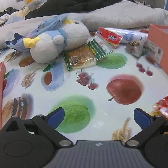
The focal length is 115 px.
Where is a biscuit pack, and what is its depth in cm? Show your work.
Position in the image: (84, 56)
Edges: (66, 66), (107, 41)
Span in the image = sqrt((107 - 66)**2 + (66 - 41)**2) = 48 px
True span ~ 15.2 cm
Depth = focal length * true span / span in the image = 115 * 15.2 / 48 = 36.4 cm
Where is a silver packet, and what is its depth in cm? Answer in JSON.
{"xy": [134, 47], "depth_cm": 37.1}
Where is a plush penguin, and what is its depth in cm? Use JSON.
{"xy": [58, 45], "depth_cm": 31.9}
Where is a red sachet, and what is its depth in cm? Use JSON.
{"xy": [109, 37], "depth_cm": 42.3}
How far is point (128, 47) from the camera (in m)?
0.392
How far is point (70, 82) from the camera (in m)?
0.292
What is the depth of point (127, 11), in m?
0.612
